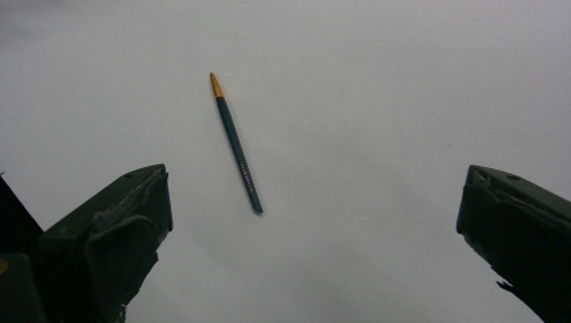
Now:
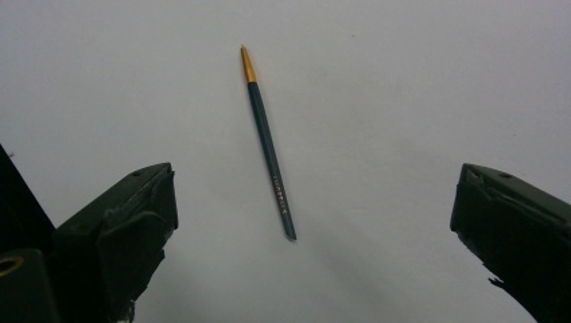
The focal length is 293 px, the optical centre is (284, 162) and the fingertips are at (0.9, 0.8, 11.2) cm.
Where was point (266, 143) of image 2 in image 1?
[233, 140]
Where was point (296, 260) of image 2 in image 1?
[264, 229]
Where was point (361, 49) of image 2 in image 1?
[311, 68]
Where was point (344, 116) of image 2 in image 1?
[299, 116]
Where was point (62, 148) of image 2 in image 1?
[51, 163]
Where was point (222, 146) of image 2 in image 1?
[195, 147]
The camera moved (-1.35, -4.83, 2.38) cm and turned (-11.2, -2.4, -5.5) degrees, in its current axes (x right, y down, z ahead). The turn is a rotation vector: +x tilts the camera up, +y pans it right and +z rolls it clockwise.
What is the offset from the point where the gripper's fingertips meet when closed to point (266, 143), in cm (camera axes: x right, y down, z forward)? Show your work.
Match in image 1: (233, 140)
Lens distortion: small
Without the rotation = (233, 140) rotated by (11.2, 2.4, 5.5) degrees = (249, 77)
Shift in y = 77 - 143 = -66 px
Pixels from centre = 77 - 162 = -85 px
Depth = (focal length × move down - pixels from centre × move ahead) / shift = (293 × (-4.83) - (-85) × 2.38) / (-66) = (-1415.19 - (-202.3)) / (-66) = -1212.89 / (-66) = 18.4 cm
Right of the camera = (x - centre x) × depth / focal length = (266 - 284) × 18.4 / 293 = -1.1 cm
Down from the camera = (y - centre y) × depth / focal length = (143 - 162) × 18.4 / 293 = -1.2 cm
Offset = (right, down, depth) - fingertips = (-1.1, -1.2, 18.4) - (0.9, 0.8, 11.2) = (-2.0, -2.0, 7.2) cm
Would closing now pinch that exact spot? no
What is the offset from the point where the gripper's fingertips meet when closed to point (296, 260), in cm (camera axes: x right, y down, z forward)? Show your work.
Match in image 1: (264, 229)
Lens distortion: small
Without the rotation = (264, 229) rotated by (11.2, 2.4, 5.5) degrees = (273, 169)
Shift in y = 169 - 260 = -91 px
Pixels from centre = 169 - 162 = 7 px
Depth = (focal length × move down - pixels from centre × move ahead) / shift = (293 × (-4.83) - 7 × 2.38) / (-91) = (-1415.19 - 16.66) / (-91) = -1431.85 / (-91) = 15.7 cm
Right of the camera = (x - centre x) × depth / focal length = (296 - 284) × 15.7 / 293 = 0.6 cm
Down from the camera = (y - centre y) × depth / focal length = (260 - 162) × 15.7 / 293 = 5.3 cm
Offset = (right, down, depth) - fingertips = (0.6, 5.3, 15.7) - (0.9, 0.8, 11.2) = (-0.3, 4.5, 4.5) cm
Would closing now pinch that exact spot? no
